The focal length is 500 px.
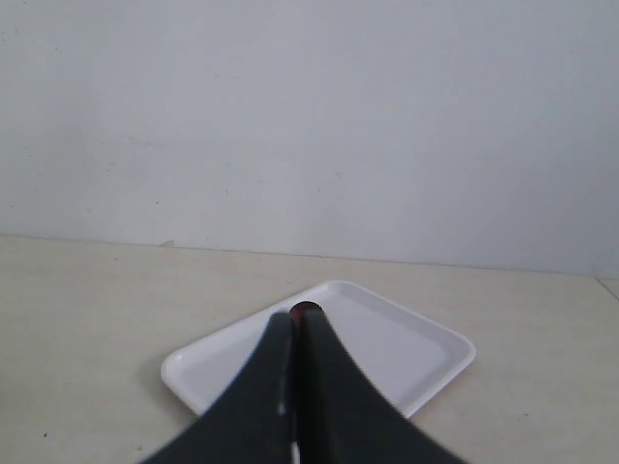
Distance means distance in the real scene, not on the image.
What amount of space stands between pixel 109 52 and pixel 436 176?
17.07 inches

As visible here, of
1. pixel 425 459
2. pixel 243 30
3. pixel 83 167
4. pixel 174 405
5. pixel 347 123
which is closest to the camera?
pixel 425 459

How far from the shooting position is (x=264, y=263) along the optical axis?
2.194 ft

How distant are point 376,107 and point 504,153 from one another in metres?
0.17

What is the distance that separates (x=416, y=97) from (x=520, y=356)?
1.019 feet

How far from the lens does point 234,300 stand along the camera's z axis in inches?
22.90

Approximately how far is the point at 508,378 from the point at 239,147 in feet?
1.32

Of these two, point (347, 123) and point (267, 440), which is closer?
point (267, 440)

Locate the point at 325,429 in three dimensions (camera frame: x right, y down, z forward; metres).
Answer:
(0.002, 0.028, 0.072)

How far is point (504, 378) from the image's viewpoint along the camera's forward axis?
0.48 meters

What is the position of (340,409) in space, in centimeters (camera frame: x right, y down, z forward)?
(0.5, 2.7, 7.7)

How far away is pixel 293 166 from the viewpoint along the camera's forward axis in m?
0.65

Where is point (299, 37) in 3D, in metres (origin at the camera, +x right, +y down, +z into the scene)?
(-0.012, -0.228, 0.583)

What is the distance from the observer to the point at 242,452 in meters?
0.07

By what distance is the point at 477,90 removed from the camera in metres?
0.60

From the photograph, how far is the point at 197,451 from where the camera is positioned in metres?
0.07

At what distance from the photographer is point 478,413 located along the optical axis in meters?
0.43

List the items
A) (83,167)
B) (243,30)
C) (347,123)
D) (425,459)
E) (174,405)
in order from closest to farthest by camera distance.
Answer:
(425,459)
(174,405)
(243,30)
(347,123)
(83,167)

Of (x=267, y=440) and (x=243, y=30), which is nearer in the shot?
(x=267, y=440)

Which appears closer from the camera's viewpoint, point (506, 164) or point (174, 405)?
point (174, 405)

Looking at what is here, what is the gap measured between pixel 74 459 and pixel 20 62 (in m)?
0.48

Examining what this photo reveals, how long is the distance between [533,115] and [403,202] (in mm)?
185

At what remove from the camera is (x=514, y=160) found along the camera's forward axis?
2.066 ft
